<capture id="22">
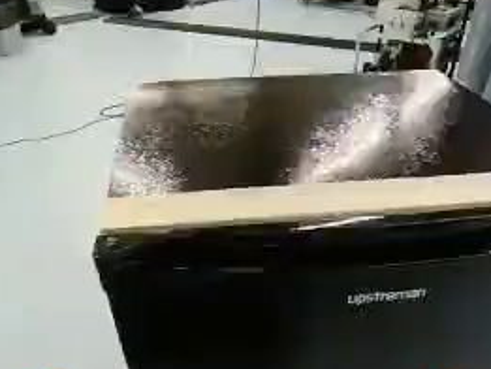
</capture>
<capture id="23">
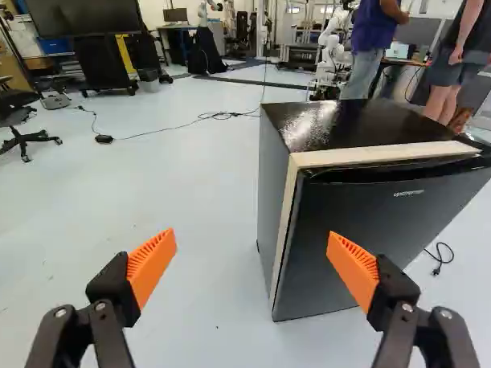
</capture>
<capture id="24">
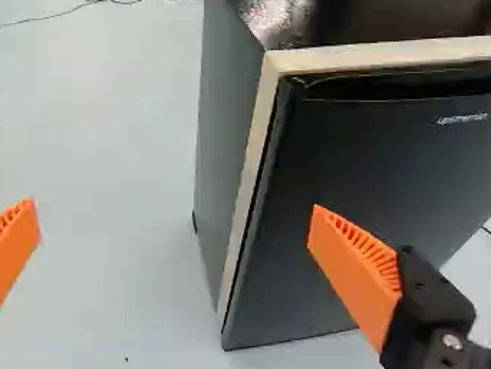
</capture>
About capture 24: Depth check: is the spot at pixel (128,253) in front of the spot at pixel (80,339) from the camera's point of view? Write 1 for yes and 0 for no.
0

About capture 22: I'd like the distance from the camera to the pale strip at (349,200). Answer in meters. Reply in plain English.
About 0.40 m.

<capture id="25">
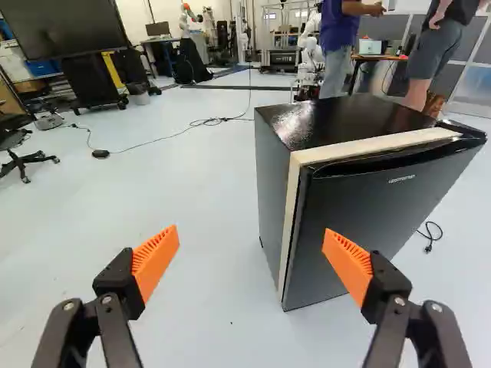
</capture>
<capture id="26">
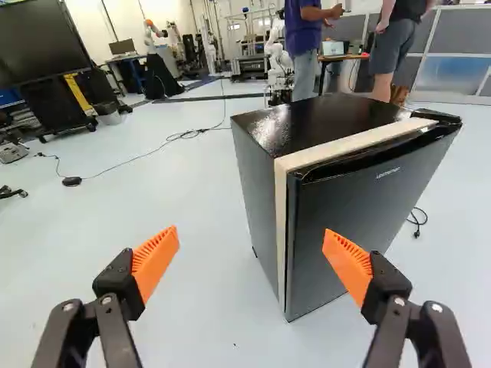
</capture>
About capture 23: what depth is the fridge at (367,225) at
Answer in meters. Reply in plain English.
I'd say 0.44 m.

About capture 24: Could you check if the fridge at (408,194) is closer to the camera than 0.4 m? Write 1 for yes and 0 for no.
0

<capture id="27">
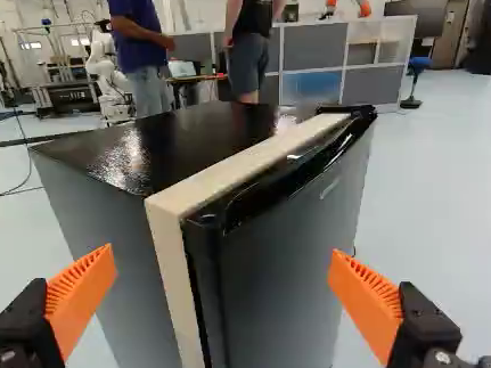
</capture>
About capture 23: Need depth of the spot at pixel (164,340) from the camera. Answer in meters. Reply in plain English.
Roughly 0.79 m from the viewpoint.

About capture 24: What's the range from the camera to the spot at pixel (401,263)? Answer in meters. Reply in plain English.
Somewhere near 0.15 m.

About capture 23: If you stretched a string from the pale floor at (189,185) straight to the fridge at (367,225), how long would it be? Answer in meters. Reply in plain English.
About 1.39 m, straight-line.

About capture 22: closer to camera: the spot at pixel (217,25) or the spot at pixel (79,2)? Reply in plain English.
the spot at pixel (217,25)

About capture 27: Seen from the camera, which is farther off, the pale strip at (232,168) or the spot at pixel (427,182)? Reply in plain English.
The spot at pixel (427,182) is more distant.

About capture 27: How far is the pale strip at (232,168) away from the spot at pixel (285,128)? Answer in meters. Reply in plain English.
Just about 0.18 m.

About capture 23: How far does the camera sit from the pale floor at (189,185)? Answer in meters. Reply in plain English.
Close to 1.61 m.

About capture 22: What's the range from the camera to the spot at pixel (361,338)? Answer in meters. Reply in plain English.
Depth: 0.40 m.

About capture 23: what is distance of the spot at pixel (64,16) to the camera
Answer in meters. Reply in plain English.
Approximately 2.84 m.

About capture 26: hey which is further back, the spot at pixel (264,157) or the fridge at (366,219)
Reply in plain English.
The more distant is the fridge at (366,219).

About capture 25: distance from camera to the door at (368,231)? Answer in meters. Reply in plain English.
Close to 0.54 m.

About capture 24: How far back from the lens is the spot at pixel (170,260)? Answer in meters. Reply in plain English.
Its depth is about 1.10 m.

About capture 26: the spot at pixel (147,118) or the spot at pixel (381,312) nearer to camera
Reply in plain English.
Closer: the spot at pixel (381,312)

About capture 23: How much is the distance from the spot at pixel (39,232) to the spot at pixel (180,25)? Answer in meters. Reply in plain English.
Estimated: 6.22 m.

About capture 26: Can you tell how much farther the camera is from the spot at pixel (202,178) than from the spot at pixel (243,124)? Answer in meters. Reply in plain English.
My estimate is 1.26 m.

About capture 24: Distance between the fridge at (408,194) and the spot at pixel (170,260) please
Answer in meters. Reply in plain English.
roughly 0.74 m

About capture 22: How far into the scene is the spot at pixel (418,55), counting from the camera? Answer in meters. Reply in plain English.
I'd say 2.92 m.

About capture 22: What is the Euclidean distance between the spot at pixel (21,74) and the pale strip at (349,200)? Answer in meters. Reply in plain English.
Somewhere around 3.89 m.

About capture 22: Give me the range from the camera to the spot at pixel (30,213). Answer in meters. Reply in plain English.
1.93 m, roughly.

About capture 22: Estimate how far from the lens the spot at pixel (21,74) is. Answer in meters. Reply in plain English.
Somewhere near 3.74 m.

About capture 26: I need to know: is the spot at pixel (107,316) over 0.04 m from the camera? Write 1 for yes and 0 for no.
1

